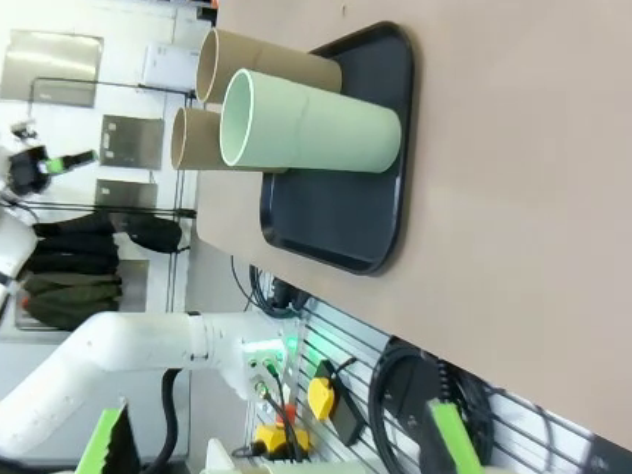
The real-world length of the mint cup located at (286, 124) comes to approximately 17.4 cm.
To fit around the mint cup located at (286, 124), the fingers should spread 7.2 cm.
